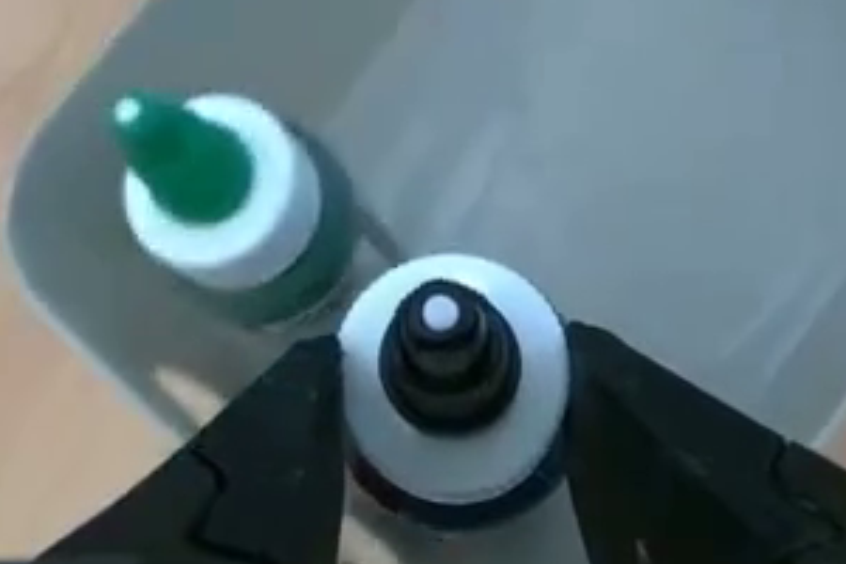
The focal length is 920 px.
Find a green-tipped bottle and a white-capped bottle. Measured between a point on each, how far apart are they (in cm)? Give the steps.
Green-tipped bottle: at (212, 204), depth ≈ 12.4 cm
White-capped bottle: at (441, 359), depth ≈ 9.2 cm
Gap in the image plane ≈ 3.2 cm
Depth gap = 12.4 − 9.2 = 3.2 cm
Straight-line distance = √(gap in the image plane² + depth gap²) = √(3.2² + 3.2²) = 4.5 cm
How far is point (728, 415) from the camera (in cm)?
8.1
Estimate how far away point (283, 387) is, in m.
0.09
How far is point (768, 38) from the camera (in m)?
0.22
